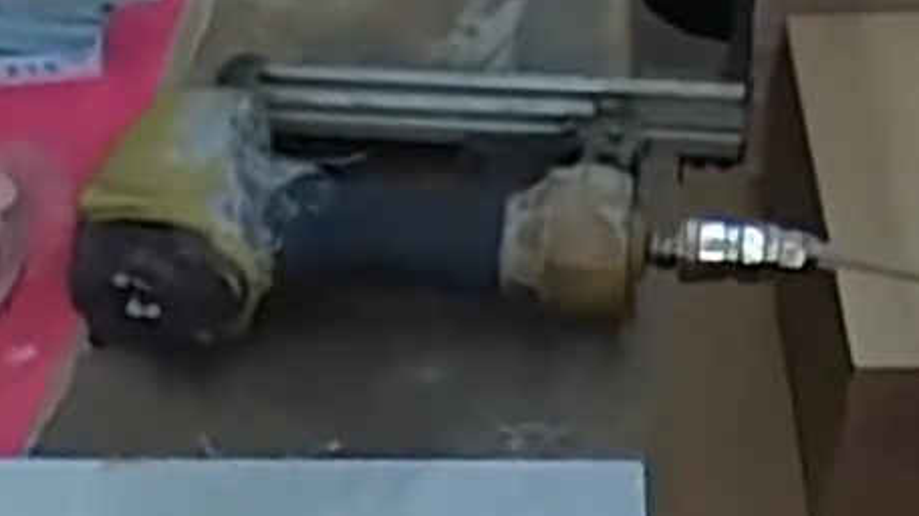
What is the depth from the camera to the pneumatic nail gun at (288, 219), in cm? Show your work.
Opposite edges: (72, 307), (819, 242)
Physical span parallel to the image plane ≈ 28.2 cm
Span in the image = √((819 - 72)² + (307 - 242)²) = 750 px
Focal length ≈ 1620 px
Depth = focal length · physical span / span in the image = 1620 · 28.2 / 750 = 60.9 cm
